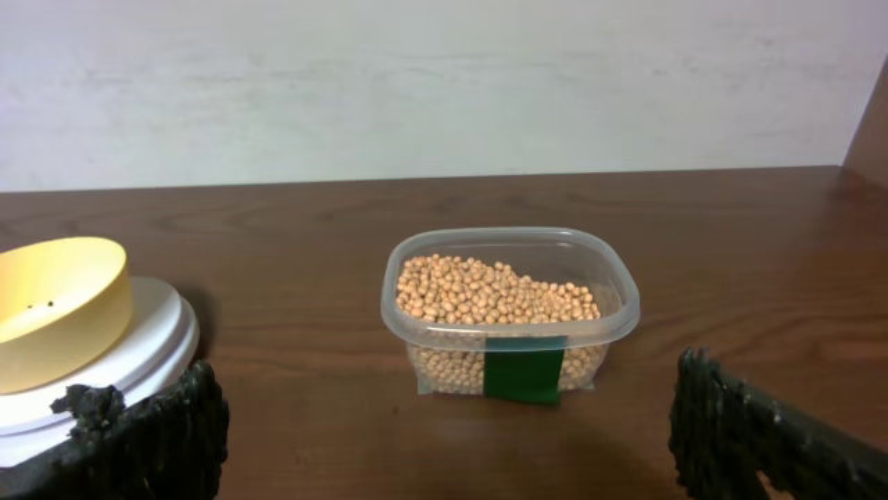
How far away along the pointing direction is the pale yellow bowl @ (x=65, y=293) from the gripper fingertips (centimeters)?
approx. 20.5 cm
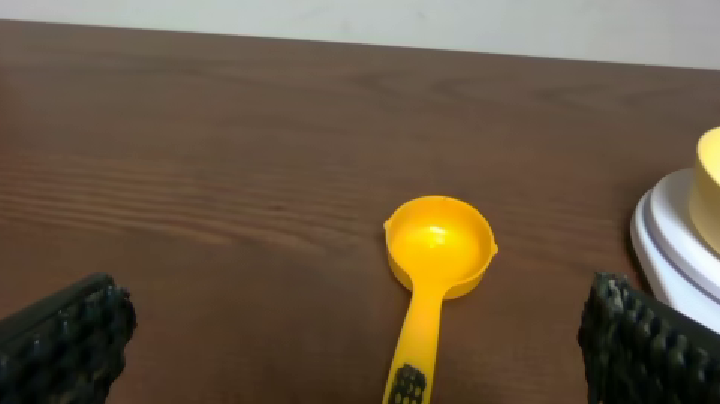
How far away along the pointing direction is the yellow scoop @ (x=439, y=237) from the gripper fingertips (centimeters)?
approx. 18.4 cm
